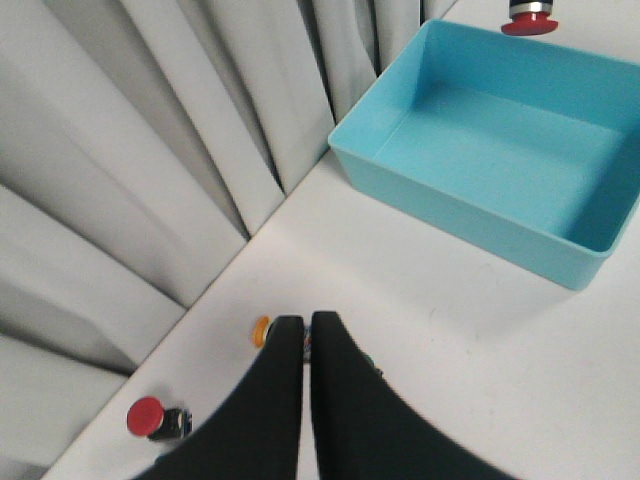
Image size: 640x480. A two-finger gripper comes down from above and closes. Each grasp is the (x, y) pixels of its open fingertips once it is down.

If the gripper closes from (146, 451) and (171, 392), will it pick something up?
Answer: Yes

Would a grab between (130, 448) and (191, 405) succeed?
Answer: Yes

